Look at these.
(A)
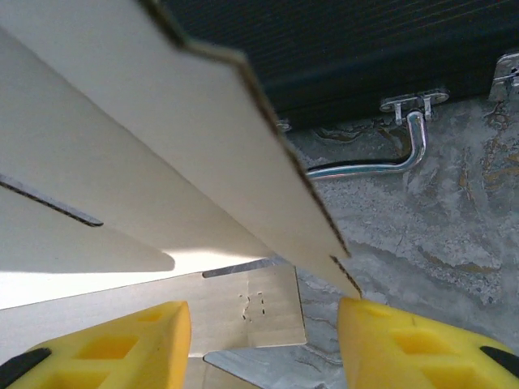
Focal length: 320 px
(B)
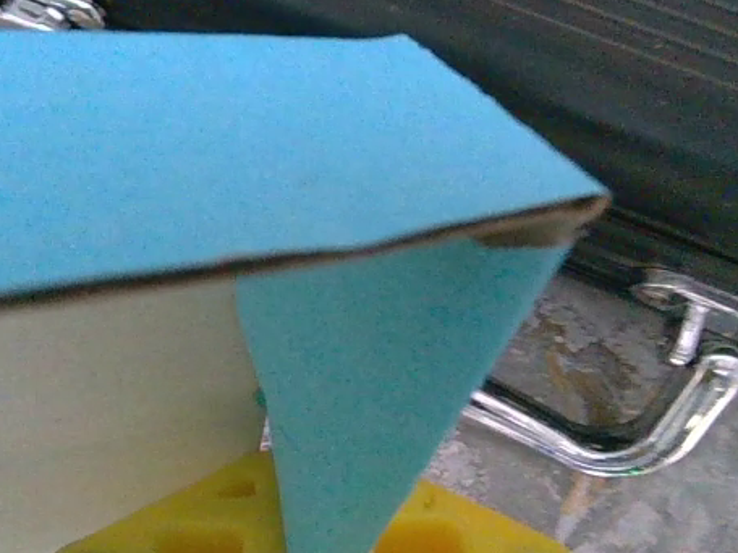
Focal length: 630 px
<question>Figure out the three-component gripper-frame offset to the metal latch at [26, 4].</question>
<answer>Travel 0.052m to the left, 0.063m up and 0.056m forward.</answer>
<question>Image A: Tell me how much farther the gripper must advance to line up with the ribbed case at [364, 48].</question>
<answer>The ribbed case at [364, 48]: 0.113m.</answer>
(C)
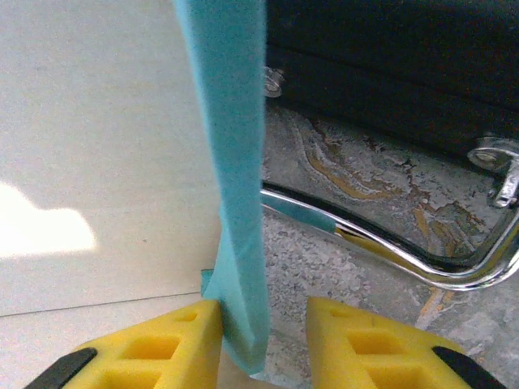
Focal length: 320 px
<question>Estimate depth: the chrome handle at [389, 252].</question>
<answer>Approximately 0.100m.</answer>
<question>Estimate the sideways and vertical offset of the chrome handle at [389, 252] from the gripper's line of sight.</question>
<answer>Jog 0.040m to the right and 0.012m up.</answer>
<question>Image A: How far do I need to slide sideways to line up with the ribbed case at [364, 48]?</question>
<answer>0.054m to the right, more or less.</answer>
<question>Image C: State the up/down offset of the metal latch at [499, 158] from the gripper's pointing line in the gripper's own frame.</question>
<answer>0.045m up relative to the gripper axis.</answer>
